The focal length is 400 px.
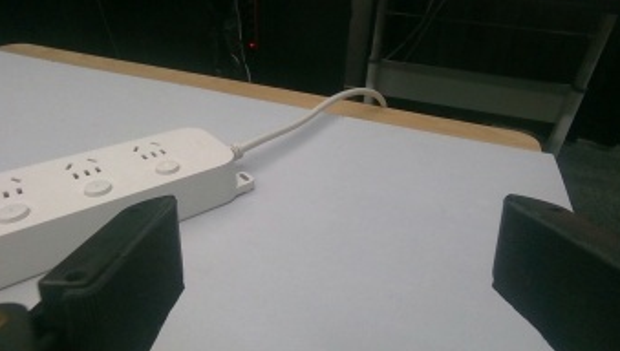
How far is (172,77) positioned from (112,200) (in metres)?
0.37

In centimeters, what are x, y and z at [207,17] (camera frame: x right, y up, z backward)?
(-42.0, 64.4, -162.7)

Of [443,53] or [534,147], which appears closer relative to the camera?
[534,147]

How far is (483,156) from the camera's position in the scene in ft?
1.21

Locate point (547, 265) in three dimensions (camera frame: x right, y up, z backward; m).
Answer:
(0.048, -0.018, -0.081)

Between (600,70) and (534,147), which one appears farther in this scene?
(600,70)

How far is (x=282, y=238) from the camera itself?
0.25 m

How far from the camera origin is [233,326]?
18.7cm

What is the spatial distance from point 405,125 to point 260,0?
189.0cm

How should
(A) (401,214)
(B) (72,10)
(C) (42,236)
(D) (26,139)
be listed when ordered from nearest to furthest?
(C) (42,236)
(A) (401,214)
(D) (26,139)
(B) (72,10)

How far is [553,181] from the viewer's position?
0.34 m

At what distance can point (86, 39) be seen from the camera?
1.45 metres

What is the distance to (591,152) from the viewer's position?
6.354 ft

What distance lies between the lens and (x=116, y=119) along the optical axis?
14.91 inches

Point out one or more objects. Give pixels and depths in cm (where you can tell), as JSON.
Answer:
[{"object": "cord", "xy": [302, 121]}, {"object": "power strip", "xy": [55, 203], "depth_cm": 21.0}]

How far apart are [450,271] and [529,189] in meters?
0.14

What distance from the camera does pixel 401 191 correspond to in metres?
0.31

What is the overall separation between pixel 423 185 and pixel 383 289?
0.407 ft
